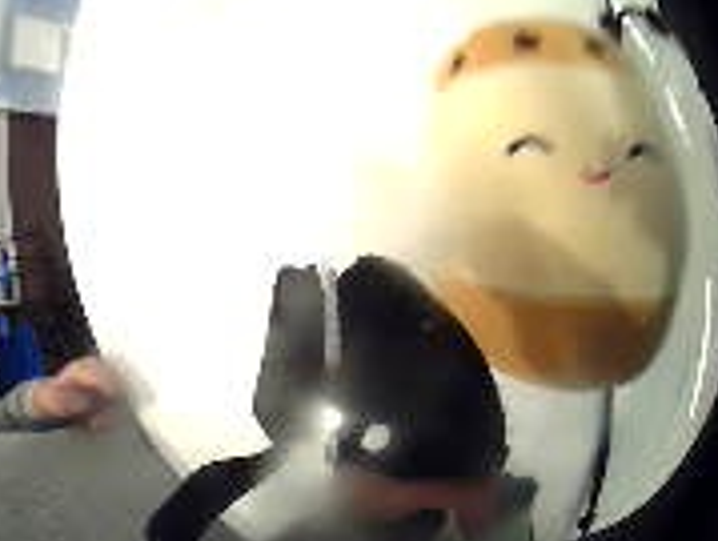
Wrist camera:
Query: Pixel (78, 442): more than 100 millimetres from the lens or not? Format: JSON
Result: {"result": true}
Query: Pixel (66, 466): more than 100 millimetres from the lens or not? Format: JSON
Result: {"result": true}
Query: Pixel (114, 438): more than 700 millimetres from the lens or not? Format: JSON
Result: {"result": false}
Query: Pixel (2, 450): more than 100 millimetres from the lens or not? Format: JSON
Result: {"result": true}
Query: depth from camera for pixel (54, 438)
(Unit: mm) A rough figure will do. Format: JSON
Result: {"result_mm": 227}
